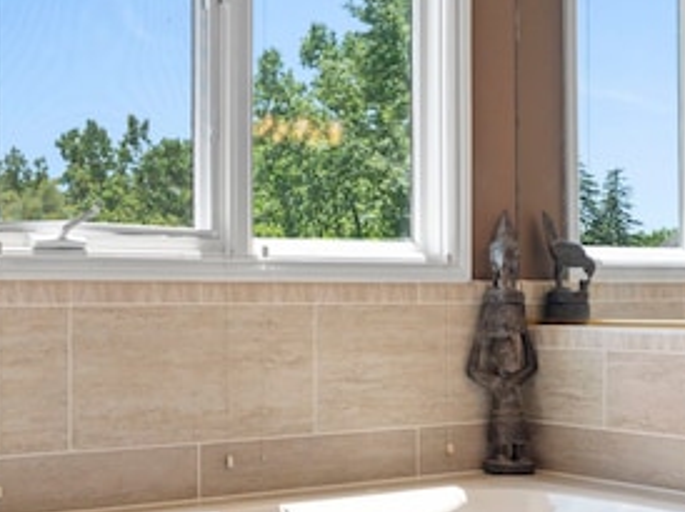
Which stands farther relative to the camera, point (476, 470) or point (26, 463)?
point (476, 470)

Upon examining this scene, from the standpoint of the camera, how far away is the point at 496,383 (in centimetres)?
327

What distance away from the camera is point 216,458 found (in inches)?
113

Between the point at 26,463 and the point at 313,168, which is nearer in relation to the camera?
the point at 26,463

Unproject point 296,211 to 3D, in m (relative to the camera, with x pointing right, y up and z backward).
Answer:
(-0.11, 0.11, -3.13)

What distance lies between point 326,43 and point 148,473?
44.4 inches

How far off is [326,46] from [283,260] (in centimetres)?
56

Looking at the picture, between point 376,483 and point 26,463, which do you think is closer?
point 26,463

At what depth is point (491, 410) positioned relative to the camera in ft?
10.8

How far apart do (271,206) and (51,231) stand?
56 centimetres

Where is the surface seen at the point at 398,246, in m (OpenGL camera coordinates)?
(0.14, 0.02, -3.29)

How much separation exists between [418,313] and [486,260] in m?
0.27

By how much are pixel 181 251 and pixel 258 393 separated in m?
0.36

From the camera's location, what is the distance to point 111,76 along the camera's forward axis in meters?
2.84

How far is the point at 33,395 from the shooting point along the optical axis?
2.63 m

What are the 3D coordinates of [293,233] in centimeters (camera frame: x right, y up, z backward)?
(-12, 5, -312)

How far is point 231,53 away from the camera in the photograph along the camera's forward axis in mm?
2976

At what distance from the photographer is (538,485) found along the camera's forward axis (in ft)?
9.91

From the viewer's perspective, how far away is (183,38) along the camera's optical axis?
295 cm

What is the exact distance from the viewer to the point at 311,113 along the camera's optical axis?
317 cm

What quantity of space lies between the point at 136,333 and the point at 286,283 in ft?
1.27
